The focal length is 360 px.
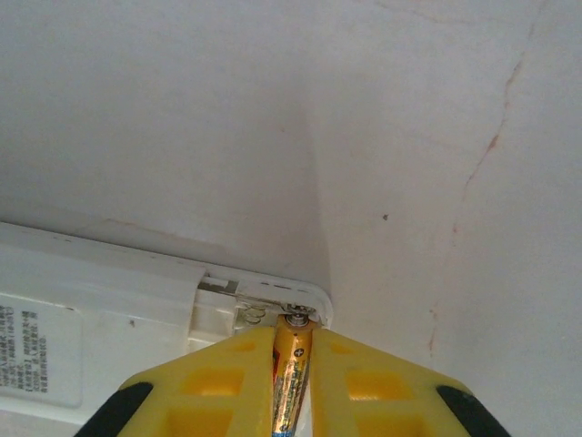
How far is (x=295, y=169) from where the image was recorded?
0.298 ft

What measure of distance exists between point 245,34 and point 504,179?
7.2 cm

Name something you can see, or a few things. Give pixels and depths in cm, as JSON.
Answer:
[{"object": "bare spring", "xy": [249, 316], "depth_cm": 9.0}, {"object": "gold-orange battery", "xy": [292, 373], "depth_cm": 9.1}]

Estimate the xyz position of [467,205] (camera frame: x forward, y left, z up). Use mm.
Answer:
(90, -45, 3)

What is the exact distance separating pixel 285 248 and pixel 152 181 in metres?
0.040

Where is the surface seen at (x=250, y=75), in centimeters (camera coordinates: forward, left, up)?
(8.6, 0.9, 3.4)

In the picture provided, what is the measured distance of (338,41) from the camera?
82 mm

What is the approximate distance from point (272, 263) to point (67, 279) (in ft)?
0.166

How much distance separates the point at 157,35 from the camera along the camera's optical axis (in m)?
0.085

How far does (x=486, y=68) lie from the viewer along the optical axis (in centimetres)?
8.1

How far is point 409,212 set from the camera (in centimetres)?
9.2

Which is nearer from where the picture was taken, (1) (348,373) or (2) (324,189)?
(1) (348,373)

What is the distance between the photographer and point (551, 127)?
83mm

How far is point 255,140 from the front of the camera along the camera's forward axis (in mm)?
90

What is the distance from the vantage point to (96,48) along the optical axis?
0.285ft

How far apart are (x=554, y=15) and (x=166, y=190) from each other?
0.099 meters
